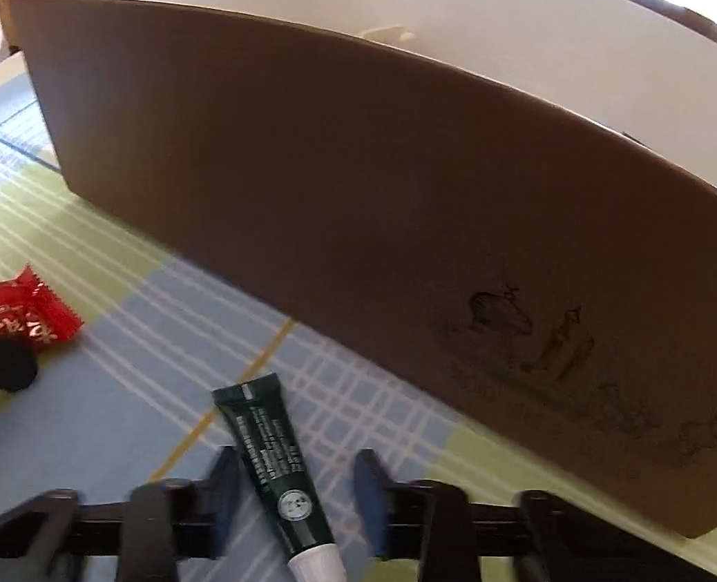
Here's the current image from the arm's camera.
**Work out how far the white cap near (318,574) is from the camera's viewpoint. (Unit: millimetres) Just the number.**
131

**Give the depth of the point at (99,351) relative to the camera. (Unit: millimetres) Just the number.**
190

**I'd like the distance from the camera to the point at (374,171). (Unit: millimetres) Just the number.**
132

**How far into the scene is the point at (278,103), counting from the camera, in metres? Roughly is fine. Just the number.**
0.13

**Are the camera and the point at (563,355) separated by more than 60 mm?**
yes

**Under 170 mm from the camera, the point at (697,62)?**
no

